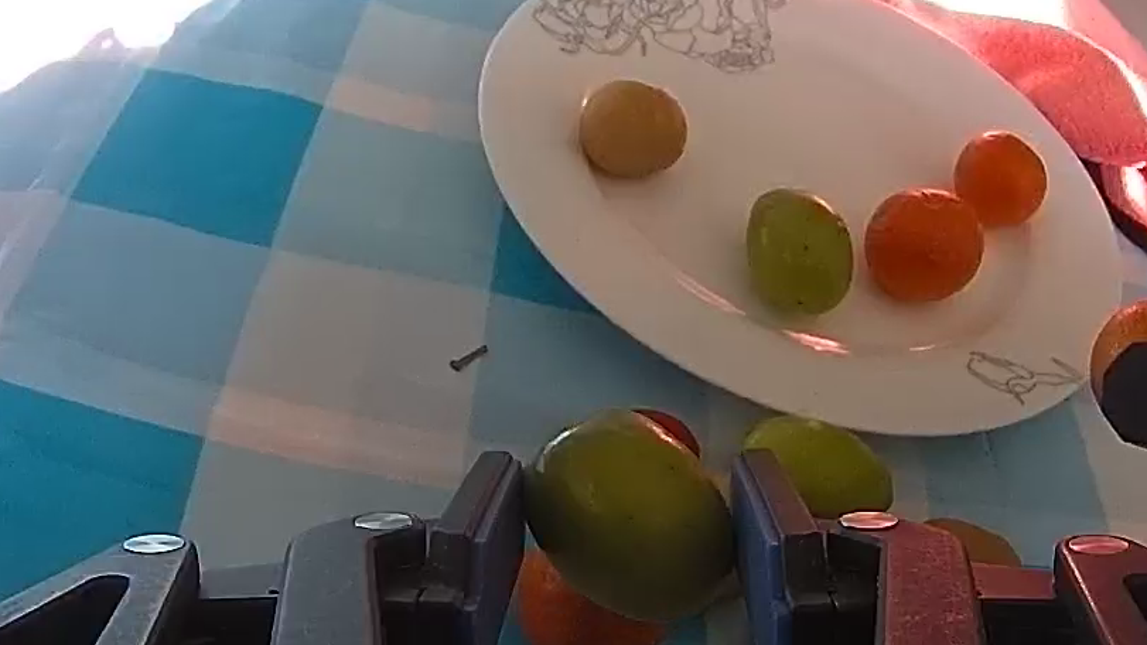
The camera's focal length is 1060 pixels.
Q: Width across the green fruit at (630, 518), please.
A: Probably around 0.025 m.
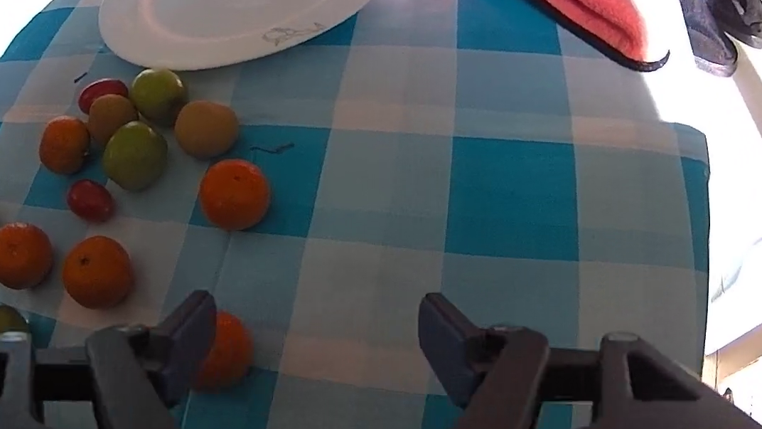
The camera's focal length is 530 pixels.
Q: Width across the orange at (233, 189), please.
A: Probably around 0.031 m.
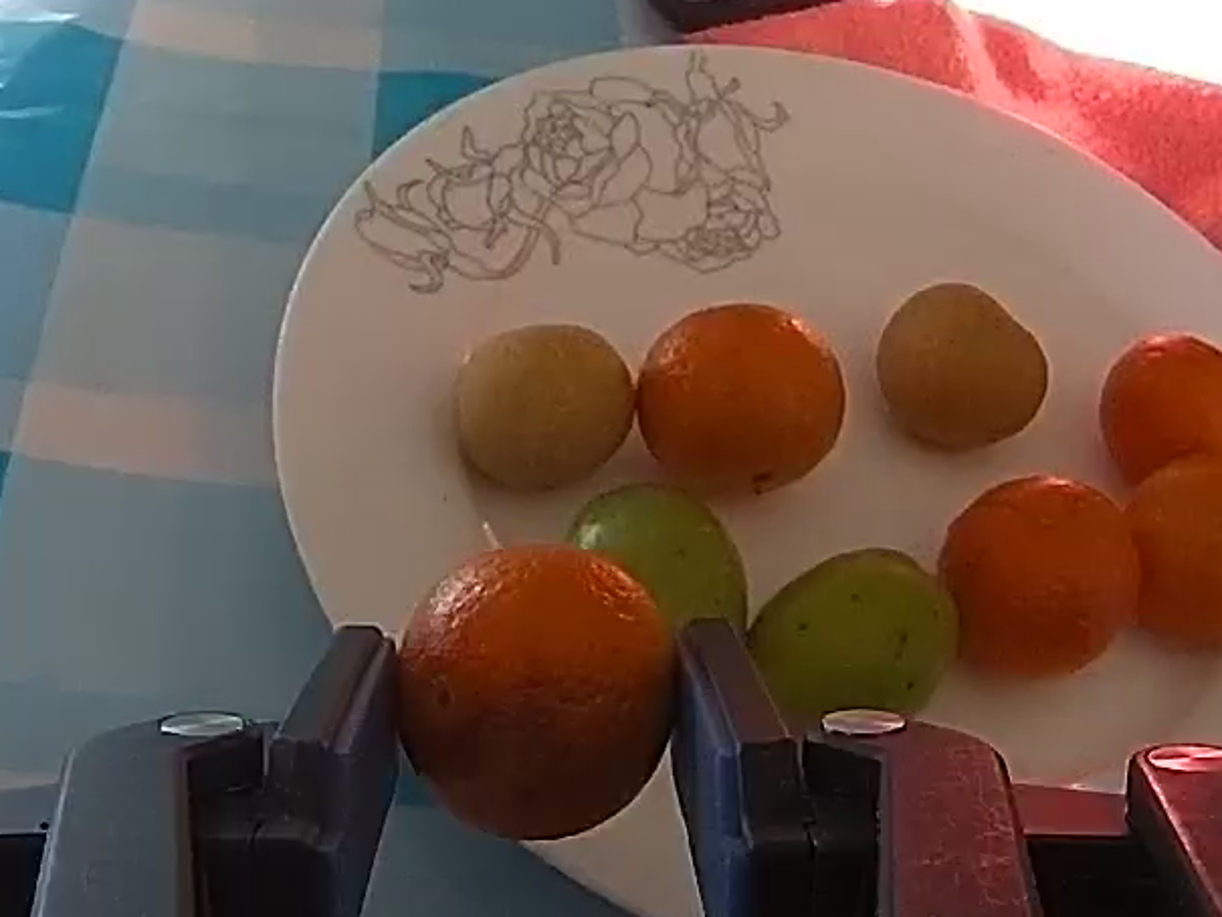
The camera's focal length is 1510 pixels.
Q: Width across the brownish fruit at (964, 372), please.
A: Probably around 0.031 m.
